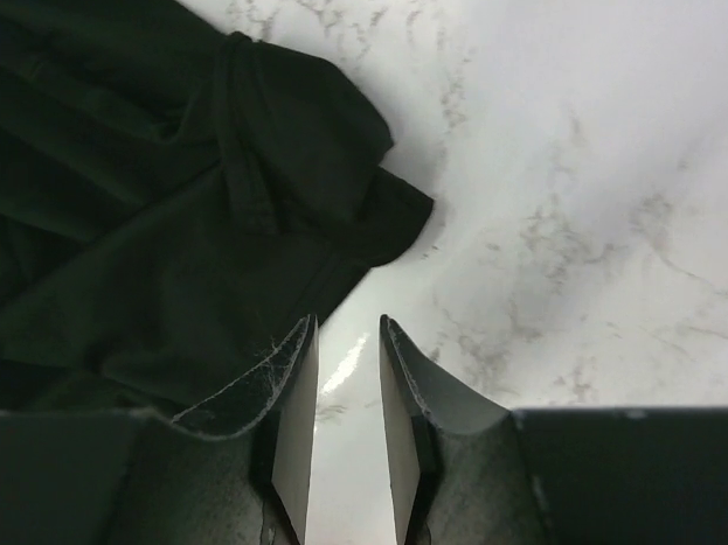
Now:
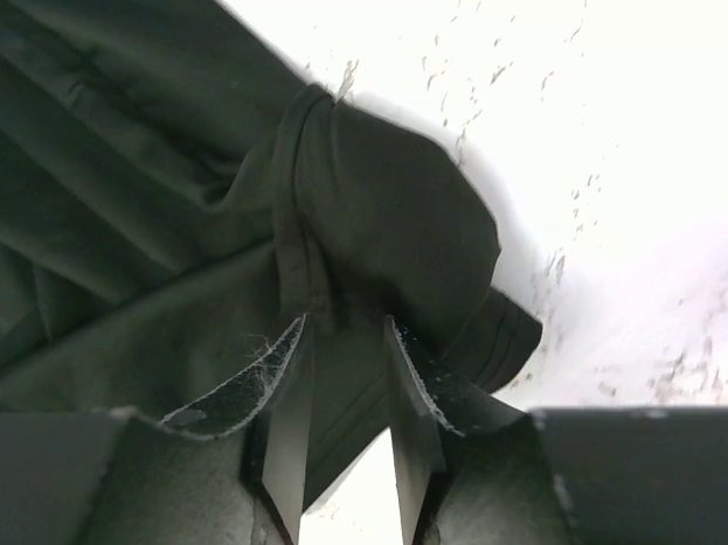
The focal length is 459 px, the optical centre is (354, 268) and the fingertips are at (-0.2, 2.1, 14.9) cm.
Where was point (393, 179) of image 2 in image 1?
[309, 99]
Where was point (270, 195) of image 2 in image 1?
[214, 128]
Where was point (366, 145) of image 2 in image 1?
[286, 77]
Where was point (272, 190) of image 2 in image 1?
[215, 124]
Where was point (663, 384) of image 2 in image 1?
[529, 234]
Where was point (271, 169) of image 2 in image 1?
[212, 107]
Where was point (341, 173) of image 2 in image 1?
[270, 99]
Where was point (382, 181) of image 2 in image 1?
[301, 102]
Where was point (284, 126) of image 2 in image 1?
[217, 73]
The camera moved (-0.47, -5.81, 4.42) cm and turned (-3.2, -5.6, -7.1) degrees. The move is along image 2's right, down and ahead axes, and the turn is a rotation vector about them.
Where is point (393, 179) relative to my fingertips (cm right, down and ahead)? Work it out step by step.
Same point in image 1: (309, 99)
Lens distortion: small
Without the rotation = (309, 99) rotated by (3.2, 5.6, 7.1) degrees = (377, 68)
Disparity in y = 68 - 179 = -111 px
Pixels from centre = 68 - 268 = -200 px
Depth = (focal length * move down - pixels from centre * move ahead) / disparity = (459 * (-5.81) - (-200) * 4.42) / (-111) = (-2666.79 - (-884)) / (-111) = -1782.79 / (-111) = 16.1 cm
Right of the camera = (x - centre x) * depth / focal length = (393 - 354) * 16.1 / 459 = 1.4 cm
Down from the camera = (y - centre y) * depth / focal length = (179 - 268) * 16.1 / 459 = -3.1 cm
Offset = (right, down, depth) - fingertips = (1.4, -3.1, 16.1) - (-0.2, 2.1, 14.9) = (1.6, -5.2, 1.2) cm
If I closed now, would that point be between the fingertips? no
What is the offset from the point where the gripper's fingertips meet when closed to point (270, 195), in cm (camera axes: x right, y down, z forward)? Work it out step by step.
Same point in image 1: (214, 128)
Lens distortion: small
Without the rotation = (214, 128) rotated by (3.2, 5.6, 7.1) degrees = (279, 90)
Disparity in y = 90 - 195 = -105 px
Pixels from centre = 90 - 268 = -178 px
Depth = (focal length * move down - pixels from centre * move ahead) / disparity = (459 * (-5.81) - (-178) * 4.42) / (-105) = (-2666.79 - (-786.76)) / (-105) = -1880.03 / (-105) = 17.9 cm
Right of the camera = (x - centre x) * depth / focal length = (270 - 354) * 17.9 / 459 = -3.3 cm
Down from the camera = (y - centre y) * depth / focal length = (195 - 268) * 17.9 / 459 = -2.8 cm
Offset = (right, down, depth) - fingertips = (-3.3, -2.8, 17.9) - (-0.2, 2.1, 14.9) = (-3.1, -4.9, 3.0) cm
If I closed now, would that point be between the fingertips? no
